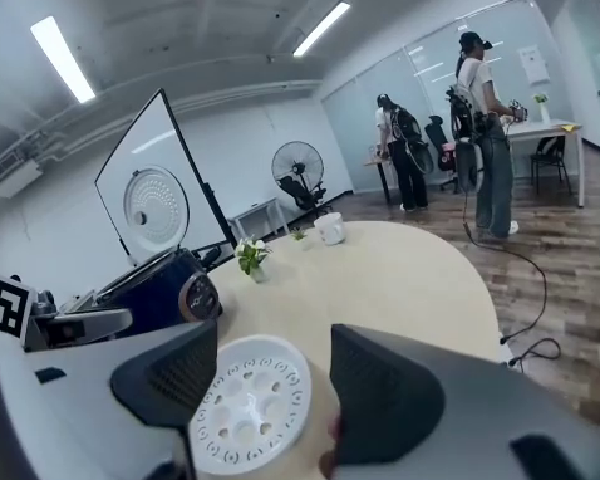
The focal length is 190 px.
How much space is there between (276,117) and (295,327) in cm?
425.8

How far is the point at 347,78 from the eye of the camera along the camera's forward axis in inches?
123.32

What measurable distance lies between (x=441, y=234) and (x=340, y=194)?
119.24 inches

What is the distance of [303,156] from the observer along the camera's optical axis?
103.04 inches

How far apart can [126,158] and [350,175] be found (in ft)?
14.482

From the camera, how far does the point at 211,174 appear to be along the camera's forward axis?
9.765ft

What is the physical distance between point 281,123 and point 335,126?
1.294 metres

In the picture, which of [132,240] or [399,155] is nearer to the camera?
[132,240]

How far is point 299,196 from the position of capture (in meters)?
3.560

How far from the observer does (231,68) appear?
2741mm

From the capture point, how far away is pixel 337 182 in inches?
173.91

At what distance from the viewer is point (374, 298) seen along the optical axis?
1.181 ft

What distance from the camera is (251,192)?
3.399 metres

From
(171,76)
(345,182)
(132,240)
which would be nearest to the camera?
(132,240)

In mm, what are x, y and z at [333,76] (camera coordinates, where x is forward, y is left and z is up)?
(3298, -821, 3504)

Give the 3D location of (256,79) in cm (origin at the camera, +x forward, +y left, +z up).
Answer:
(303.5, 78.5, 324.2)

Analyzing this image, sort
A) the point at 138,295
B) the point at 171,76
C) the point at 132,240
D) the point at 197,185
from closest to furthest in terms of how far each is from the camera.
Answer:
the point at 138,295 → the point at 197,185 → the point at 132,240 → the point at 171,76

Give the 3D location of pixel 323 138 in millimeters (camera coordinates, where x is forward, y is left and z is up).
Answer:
(4119, -587, 2357)

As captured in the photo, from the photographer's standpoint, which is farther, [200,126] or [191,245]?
[200,126]

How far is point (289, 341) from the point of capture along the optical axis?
1.094 feet

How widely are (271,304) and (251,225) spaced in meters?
3.197

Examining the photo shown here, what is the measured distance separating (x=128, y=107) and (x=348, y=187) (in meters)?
4.846

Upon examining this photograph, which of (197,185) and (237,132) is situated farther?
(237,132)
